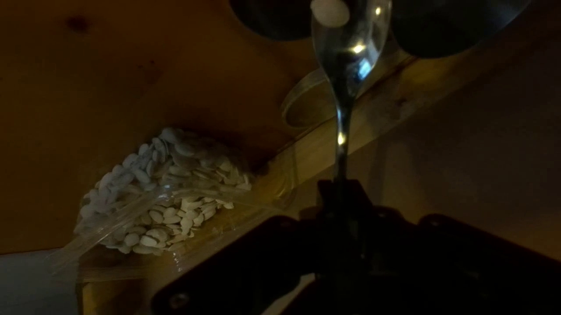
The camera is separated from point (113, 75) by 7.7 inches.
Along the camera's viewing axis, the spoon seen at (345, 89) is 5.7 inches out.
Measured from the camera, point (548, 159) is 7.4 inches away.
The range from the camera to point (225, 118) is 10.4 inches.
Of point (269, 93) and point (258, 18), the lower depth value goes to point (258, 18).
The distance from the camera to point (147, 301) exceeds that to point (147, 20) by 9.9 inches.
